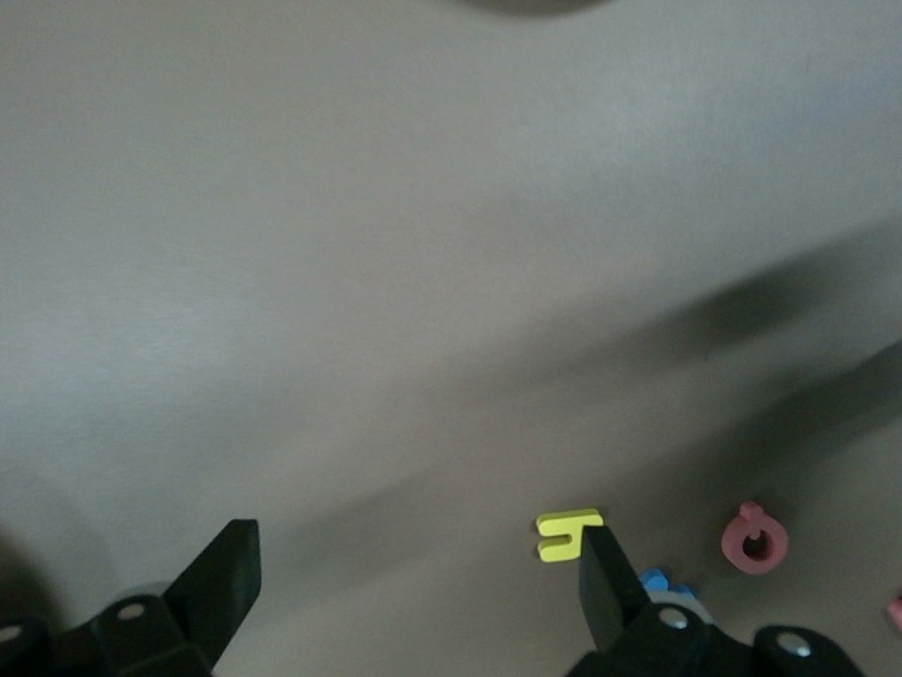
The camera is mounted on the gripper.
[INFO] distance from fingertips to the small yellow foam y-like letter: 13.9cm
